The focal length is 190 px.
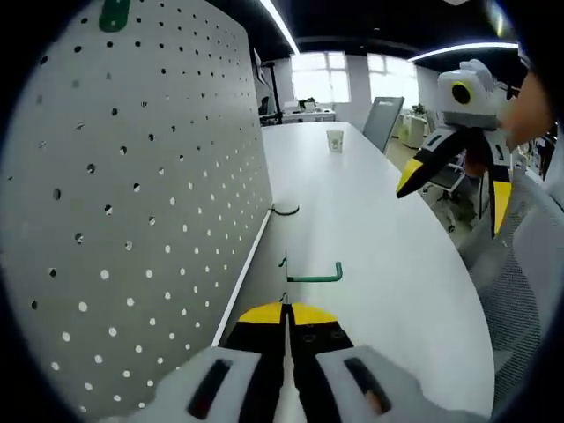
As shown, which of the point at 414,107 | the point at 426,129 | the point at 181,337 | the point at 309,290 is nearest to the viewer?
the point at 181,337

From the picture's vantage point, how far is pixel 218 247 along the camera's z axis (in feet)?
0.628

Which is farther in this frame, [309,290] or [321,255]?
[321,255]

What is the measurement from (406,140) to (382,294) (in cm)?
465.1

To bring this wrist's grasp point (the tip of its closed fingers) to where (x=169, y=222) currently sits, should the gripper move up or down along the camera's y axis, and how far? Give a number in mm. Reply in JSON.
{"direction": "up", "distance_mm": 45}

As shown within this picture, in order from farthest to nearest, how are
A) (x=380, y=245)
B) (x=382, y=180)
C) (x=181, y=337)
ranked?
(x=382, y=180) → (x=380, y=245) → (x=181, y=337)

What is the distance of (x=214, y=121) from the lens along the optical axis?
17.1cm

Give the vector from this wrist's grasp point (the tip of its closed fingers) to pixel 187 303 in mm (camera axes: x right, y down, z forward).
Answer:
(-83, 26, 10)

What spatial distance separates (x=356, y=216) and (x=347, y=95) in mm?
5615

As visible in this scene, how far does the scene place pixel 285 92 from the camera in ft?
14.564

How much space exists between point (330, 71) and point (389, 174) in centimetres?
547.1

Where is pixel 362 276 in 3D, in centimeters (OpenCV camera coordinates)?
(10.4, 8.1, 22.5)

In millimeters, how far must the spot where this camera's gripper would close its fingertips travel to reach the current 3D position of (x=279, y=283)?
119

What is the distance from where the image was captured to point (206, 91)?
14.8 cm

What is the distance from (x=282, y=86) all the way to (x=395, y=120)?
195.98 inches

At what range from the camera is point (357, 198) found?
387 millimetres

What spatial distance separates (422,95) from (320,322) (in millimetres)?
6258

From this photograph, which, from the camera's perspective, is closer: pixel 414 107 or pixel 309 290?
pixel 309 290

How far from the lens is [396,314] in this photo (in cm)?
16.9

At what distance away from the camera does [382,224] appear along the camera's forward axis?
0.306 meters

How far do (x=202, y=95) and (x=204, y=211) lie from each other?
0.118 m

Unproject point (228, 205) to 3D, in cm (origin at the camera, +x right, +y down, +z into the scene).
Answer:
(-6.7, -1.2, 21.4)

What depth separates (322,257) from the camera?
0.869ft

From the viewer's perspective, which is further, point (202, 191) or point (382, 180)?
point (382, 180)

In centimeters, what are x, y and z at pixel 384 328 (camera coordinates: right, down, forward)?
(11.1, 12.5, 15.8)

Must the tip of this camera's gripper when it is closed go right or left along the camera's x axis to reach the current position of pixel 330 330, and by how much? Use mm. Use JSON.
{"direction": "right", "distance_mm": 22}

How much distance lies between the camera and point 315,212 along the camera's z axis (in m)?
0.362
